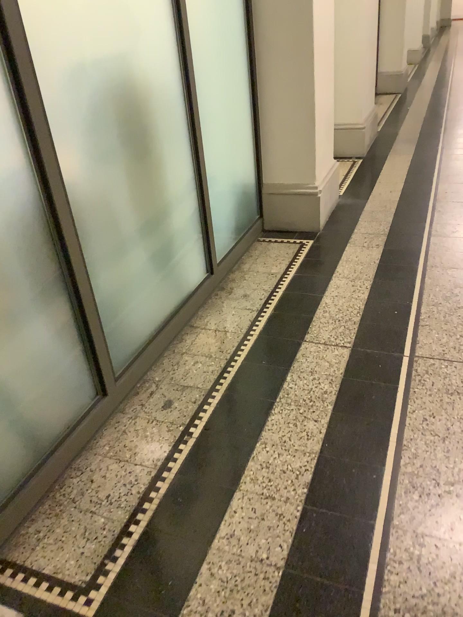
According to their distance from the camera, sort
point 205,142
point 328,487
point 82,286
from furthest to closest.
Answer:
1. point 205,142
2. point 82,286
3. point 328,487

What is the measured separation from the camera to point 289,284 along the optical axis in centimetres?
264

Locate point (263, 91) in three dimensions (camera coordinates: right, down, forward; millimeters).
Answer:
(187, -1212, 2957)

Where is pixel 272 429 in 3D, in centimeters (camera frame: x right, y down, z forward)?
(14, 43, 173)

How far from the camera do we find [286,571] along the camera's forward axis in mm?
1289

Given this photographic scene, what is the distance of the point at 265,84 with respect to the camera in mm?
2934

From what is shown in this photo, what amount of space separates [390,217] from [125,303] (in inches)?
80.4

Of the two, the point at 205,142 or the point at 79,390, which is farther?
the point at 205,142

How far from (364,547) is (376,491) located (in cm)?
19

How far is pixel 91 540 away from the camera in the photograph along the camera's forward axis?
4.68 feet

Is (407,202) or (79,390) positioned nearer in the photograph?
(79,390)

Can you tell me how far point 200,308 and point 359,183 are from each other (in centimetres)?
208

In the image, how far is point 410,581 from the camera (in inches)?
49.0

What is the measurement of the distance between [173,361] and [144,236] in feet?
1.74

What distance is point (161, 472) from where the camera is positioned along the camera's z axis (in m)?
1.61

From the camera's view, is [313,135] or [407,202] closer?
[313,135]

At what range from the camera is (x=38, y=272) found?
1.49 m

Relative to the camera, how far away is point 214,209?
2.63m

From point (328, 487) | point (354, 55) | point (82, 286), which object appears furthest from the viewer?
point (354, 55)

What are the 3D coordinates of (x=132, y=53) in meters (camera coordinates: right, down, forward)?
(-0.35, -0.88, 1.82)

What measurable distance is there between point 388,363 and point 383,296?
0.54m

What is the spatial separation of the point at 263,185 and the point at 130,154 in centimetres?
147

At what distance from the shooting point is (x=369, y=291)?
8.15 ft
